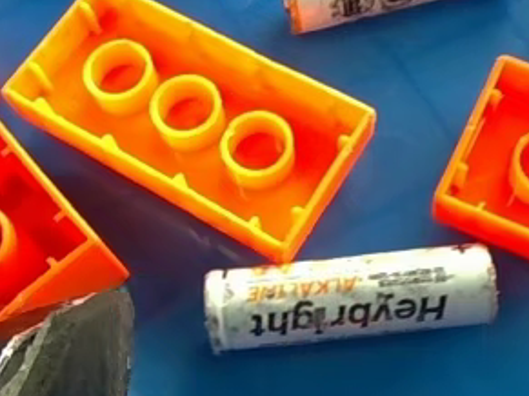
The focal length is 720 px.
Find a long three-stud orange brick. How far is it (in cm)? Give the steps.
Pixel: (188, 113)
Opposite edges: (52, 29), (334, 191)
Size in pixels = sqrt((334 - 52)^2 + (191 - 29)^2) = 325 px
Real size ≈ 6.1 cm
Depth = focal length * real size / size in pixels = 720 * 6.1 / 325 = 13.5 cm
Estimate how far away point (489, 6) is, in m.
0.149
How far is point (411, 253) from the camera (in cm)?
12.1
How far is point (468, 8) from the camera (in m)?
0.149
